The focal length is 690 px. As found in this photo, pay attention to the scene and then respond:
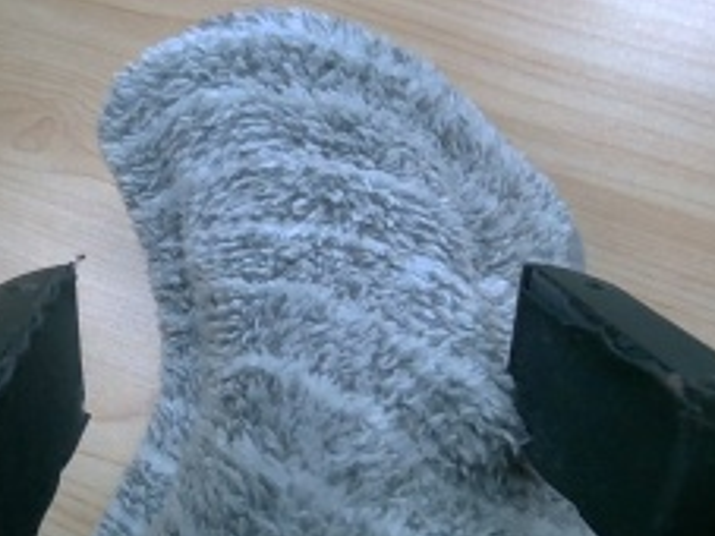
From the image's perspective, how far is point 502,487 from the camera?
92 mm

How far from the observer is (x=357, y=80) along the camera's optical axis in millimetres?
127

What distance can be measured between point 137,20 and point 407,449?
189mm

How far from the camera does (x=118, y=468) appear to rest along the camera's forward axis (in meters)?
0.16

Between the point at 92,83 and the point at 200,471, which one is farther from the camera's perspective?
the point at 92,83

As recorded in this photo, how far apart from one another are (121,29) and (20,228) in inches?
3.06

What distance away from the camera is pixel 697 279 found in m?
0.18

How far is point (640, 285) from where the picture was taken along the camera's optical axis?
0.18 metres

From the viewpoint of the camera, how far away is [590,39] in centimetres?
21.5

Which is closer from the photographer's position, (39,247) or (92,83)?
(39,247)

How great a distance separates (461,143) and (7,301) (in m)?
0.10

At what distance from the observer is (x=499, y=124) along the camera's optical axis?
0.664 ft

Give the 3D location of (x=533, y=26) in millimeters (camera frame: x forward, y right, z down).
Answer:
(217, 52, -72)

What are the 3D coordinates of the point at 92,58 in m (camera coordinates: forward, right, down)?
(0.216, -0.087, -0.070)

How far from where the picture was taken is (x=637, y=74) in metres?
0.21

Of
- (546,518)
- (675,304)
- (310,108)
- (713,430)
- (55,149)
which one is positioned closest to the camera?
(713,430)

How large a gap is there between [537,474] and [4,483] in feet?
0.22

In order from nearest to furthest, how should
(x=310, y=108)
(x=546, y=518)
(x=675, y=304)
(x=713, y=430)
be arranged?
(x=713, y=430), (x=546, y=518), (x=310, y=108), (x=675, y=304)

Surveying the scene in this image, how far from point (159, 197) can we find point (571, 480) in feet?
0.27

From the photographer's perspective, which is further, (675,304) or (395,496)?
(675,304)

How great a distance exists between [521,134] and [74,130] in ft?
0.44

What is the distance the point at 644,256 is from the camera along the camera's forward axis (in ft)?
0.61

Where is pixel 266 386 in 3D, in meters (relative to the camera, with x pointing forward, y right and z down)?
(0.086, -0.012, 0.015)
